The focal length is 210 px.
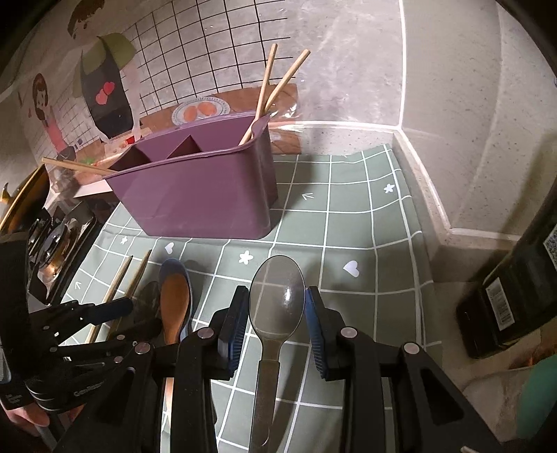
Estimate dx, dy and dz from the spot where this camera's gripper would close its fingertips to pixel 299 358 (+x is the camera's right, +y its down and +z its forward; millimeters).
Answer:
(16, 55, 13)

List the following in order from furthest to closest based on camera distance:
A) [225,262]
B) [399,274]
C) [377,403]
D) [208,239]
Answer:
[208,239]
[225,262]
[399,274]
[377,403]

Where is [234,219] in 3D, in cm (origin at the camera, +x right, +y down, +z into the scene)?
(-4.1, -1.7, 20.2)

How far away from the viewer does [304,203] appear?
248 millimetres

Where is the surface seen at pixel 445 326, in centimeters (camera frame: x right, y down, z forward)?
(14.5, 7.8, 13.1)

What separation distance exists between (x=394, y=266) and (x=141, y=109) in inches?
18.55

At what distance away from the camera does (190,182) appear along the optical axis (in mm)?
169

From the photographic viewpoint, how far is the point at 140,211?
21.3cm

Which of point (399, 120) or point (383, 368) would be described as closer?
point (383, 368)

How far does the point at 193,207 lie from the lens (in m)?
0.195

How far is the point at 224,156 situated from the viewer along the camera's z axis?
14.6 centimetres

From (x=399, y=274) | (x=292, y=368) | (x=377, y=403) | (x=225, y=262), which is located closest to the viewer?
(x=377, y=403)

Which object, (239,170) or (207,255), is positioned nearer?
(239,170)

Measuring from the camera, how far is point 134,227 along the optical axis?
27.5 centimetres

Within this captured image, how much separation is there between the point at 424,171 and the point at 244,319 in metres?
0.215

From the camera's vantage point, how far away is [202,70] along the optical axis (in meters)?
0.236

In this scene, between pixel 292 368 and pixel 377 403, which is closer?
pixel 377 403

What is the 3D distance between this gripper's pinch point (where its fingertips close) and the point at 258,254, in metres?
0.084

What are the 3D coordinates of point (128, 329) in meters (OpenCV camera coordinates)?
(-0.122, 0.075, 0.132)

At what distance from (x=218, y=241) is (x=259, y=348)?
0.121 meters

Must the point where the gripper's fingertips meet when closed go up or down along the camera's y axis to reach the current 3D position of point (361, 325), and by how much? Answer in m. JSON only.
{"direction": "down", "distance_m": 0.033}

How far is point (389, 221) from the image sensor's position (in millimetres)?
192

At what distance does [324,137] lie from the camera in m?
0.284

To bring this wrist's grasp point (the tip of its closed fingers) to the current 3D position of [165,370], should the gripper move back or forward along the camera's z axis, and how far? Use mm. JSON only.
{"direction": "back", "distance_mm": 67}

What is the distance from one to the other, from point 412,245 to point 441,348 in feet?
0.305

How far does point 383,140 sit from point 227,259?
0.863 ft

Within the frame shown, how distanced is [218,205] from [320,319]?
13.9cm
